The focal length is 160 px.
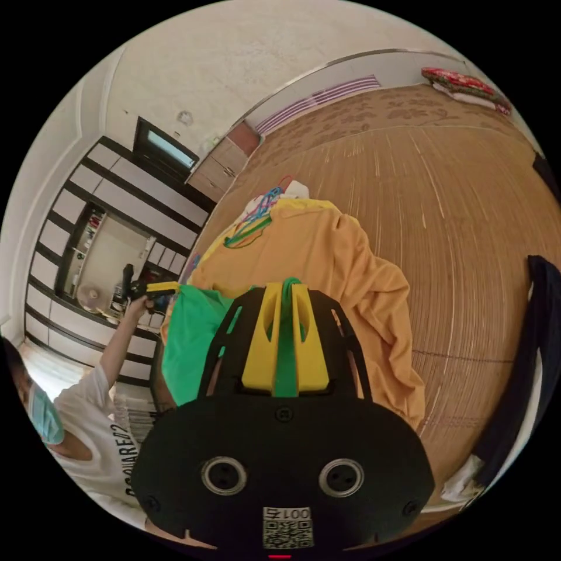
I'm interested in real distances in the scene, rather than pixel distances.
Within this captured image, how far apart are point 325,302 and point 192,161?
2.990 m

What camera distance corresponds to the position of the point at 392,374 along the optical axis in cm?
16.7

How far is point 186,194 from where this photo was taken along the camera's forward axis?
8.180ft

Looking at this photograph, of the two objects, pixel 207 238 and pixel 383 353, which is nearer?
pixel 383 353

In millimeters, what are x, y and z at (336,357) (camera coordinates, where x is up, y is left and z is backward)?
(-33, -24, -67)

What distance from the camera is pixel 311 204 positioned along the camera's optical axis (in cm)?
34.7

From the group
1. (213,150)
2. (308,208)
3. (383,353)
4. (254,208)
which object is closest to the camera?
(383,353)

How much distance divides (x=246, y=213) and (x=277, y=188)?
0.145m

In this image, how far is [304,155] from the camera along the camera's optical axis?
60.3 centimetres

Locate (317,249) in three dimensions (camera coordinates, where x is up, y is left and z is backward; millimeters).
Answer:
(61, -61, -276)

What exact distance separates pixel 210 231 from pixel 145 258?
2311 mm

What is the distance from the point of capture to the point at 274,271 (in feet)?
1.046

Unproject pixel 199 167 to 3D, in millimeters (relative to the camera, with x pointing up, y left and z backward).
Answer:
(1373, 977, -1487)

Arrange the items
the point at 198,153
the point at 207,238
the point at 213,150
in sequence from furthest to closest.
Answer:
the point at 198,153 > the point at 213,150 > the point at 207,238

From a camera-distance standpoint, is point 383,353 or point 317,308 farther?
point 383,353

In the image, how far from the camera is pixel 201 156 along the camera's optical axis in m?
1.701

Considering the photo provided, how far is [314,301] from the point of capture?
0.097 meters

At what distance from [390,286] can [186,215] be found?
3.323m

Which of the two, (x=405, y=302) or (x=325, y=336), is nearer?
(x=325, y=336)

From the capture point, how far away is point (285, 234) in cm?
34.6

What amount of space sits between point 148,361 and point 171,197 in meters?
3.023

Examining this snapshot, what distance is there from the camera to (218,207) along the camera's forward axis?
104.0 centimetres

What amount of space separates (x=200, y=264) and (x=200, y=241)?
0.475 meters
